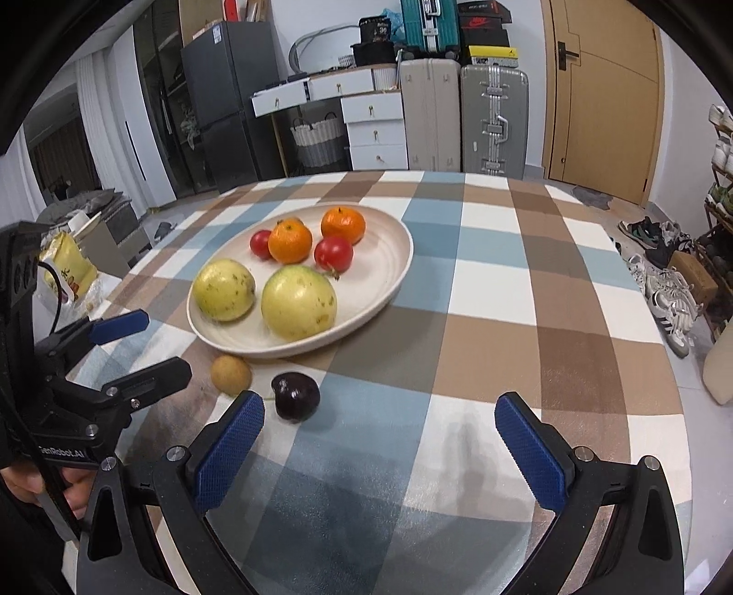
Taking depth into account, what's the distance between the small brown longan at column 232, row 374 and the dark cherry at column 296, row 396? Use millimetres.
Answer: 50 mm
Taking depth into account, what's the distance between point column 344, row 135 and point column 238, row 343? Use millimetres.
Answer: 1928 mm
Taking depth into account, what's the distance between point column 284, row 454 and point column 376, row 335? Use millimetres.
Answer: 103 mm
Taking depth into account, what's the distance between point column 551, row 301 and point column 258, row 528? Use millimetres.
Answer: 262 mm
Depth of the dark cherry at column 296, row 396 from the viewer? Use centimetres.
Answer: 14.9 cm
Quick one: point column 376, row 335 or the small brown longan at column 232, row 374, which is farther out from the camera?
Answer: point column 376, row 335
